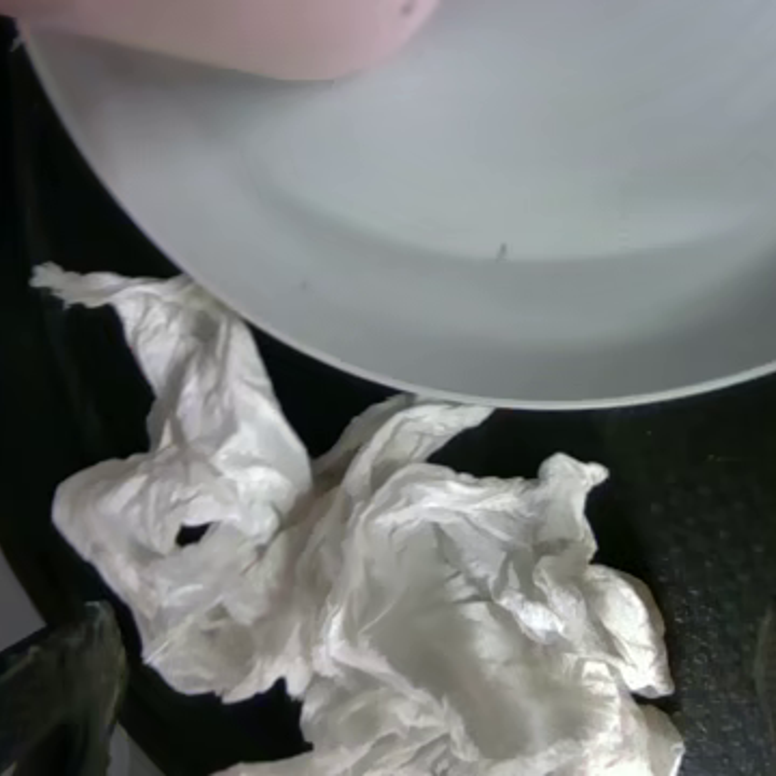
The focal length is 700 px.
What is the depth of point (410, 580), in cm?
12.0
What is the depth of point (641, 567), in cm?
13.8
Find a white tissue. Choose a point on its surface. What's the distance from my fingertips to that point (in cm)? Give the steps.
Where the fingertips would meet: pixel (440, 638), depth ~ 9.5 cm
White tissue: pixel (389, 580), depth ~ 11.9 cm
Forward = object depth - fingertip depth = 11.9 - 9.5 = 2.4 cm
Right of the fingertips ~ -0.9 cm
Down from the fingertips ~ -0.1 cm
Distance = sqrt(forward**2 + right**2 + down**2) = sqrt(2.4**2 + (-0.9)**2 + (-0.1)**2) = 2.6 cm
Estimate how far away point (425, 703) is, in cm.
11.8
